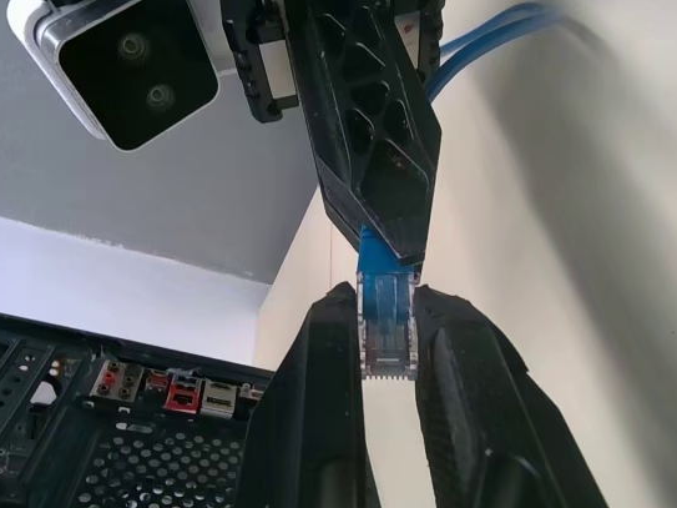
camera depth of the spot at (670, 75)	159 millimetres
camera depth of the spot at (355, 225)	106 millimetres
camera depth of the spot at (276, 407)	66 millimetres
camera depth of the spot at (530, 101)	225 millimetres
